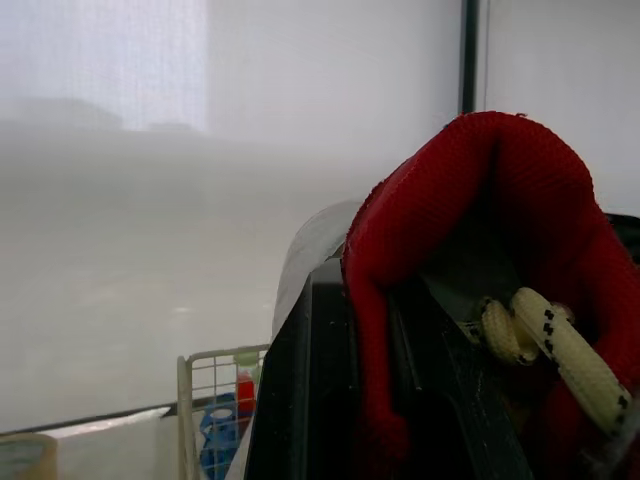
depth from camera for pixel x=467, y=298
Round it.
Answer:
0.09 m.
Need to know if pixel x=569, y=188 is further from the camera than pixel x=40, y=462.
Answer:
No.
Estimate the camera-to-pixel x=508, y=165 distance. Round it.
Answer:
0.07 m.
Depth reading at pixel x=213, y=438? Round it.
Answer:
0.50 m.
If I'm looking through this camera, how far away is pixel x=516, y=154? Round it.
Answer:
0.06 m.
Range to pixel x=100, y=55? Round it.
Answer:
0.69 m.
